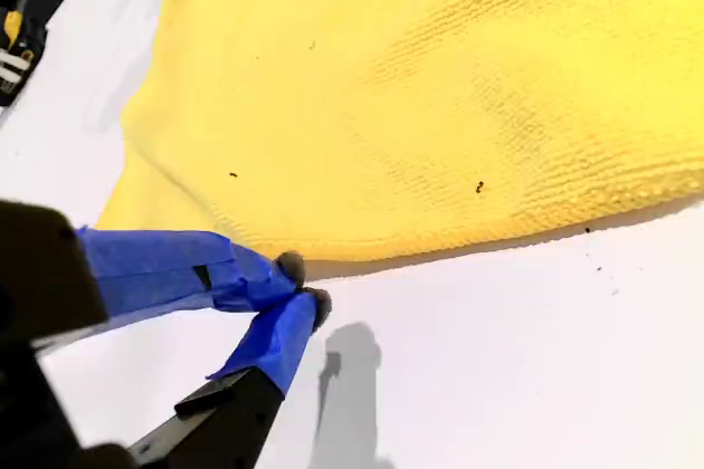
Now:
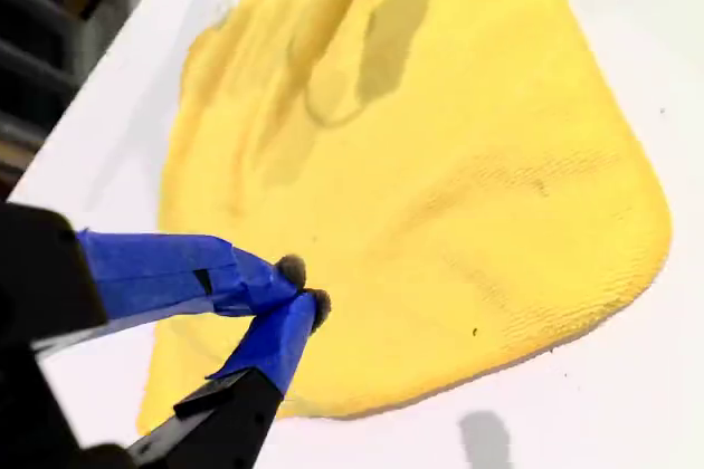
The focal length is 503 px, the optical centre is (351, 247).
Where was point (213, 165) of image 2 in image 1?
out of view
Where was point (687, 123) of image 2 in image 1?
out of view
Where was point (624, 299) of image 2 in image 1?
out of view
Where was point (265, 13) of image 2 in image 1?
out of view
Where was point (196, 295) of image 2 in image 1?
on the gripper
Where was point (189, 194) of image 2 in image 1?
out of view
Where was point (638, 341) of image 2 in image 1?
out of view
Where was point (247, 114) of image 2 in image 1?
out of view
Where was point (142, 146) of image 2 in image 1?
out of view
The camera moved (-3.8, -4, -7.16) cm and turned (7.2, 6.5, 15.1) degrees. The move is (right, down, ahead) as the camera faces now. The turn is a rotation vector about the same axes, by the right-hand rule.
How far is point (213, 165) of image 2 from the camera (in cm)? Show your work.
In image 1: out of view, so can't triangulate
Estimated depth ≈ 37.0 cm
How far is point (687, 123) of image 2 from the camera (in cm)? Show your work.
In image 1: out of view, so can't triangulate
Estimated depth ≈ 17.9 cm
